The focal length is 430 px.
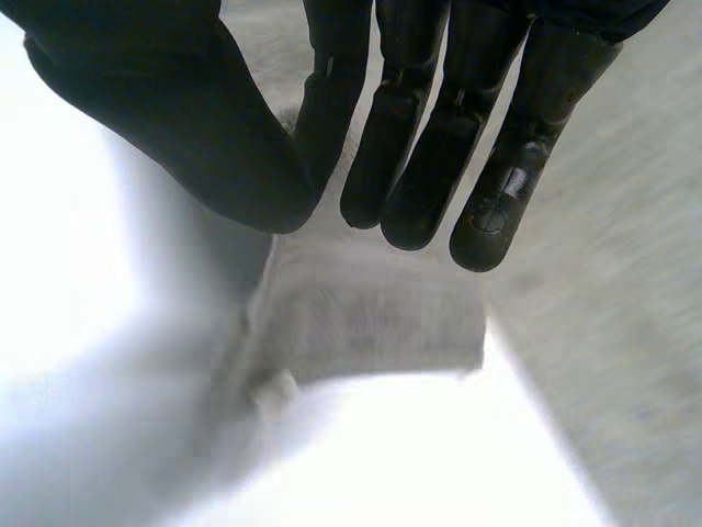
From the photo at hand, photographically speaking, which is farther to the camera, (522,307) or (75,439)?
(522,307)

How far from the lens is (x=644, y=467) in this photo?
505mm

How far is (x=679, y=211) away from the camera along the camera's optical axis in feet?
1.588

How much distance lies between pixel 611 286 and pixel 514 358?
15.3 cm

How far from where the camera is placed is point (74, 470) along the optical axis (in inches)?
11.55

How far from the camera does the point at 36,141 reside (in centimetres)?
38.1

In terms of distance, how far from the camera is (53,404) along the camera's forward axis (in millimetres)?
303

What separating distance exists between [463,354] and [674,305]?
24.1cm

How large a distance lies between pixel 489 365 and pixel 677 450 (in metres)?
0.219

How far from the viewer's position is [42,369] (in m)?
0.309

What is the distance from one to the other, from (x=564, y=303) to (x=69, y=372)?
1.772 ft

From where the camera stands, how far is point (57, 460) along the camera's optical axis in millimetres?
291

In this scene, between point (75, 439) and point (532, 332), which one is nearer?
point (75, 439)

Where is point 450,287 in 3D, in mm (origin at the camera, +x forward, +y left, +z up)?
(597, -142, -38)

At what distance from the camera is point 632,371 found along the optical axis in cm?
51.0

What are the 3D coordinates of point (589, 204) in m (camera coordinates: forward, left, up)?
(0.538, -0.304, 0.069)
